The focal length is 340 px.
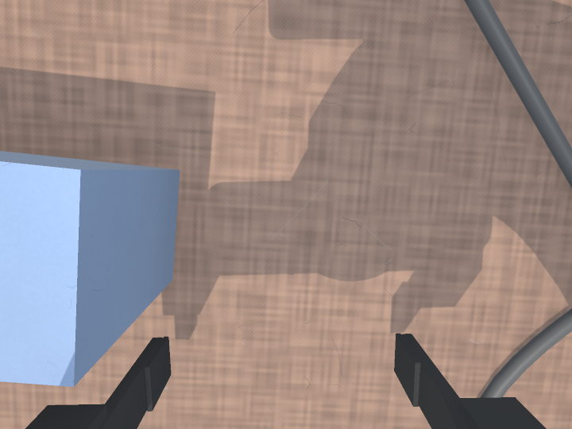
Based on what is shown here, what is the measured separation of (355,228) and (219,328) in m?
0.067

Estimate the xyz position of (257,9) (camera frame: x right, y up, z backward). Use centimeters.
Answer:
(-1.0, 7.3, -12.2)

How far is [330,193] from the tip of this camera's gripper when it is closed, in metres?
0.061

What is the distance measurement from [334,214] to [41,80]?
0.116 m

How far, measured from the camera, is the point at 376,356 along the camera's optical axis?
14.0 cm

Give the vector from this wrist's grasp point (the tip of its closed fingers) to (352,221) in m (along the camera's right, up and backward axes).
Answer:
(0.027, 0.047, -0.011)

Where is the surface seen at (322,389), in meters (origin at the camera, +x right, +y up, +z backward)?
(0.015, -0.072, -0.141)

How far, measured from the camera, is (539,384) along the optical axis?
5.69 inches

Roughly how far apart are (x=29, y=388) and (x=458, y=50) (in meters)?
0.210

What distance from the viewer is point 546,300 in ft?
0.458

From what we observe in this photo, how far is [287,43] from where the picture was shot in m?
0.123

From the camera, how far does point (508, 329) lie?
0.141 meters

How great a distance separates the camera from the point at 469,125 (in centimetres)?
13.0

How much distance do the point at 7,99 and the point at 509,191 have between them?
0.621ft

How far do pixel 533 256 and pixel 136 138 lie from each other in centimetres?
16.0

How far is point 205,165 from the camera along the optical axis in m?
0.128

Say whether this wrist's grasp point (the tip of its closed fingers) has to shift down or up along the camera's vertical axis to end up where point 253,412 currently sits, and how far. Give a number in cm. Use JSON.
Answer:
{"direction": "down", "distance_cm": 3.2}

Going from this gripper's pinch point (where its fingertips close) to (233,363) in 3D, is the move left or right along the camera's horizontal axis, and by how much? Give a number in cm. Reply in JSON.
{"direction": "left", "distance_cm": 2.0}

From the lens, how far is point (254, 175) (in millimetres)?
129

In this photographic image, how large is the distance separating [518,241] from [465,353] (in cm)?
5.0

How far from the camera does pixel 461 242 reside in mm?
135

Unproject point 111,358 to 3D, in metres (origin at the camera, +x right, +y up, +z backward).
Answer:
(-0.069, -0.057, -0.136)
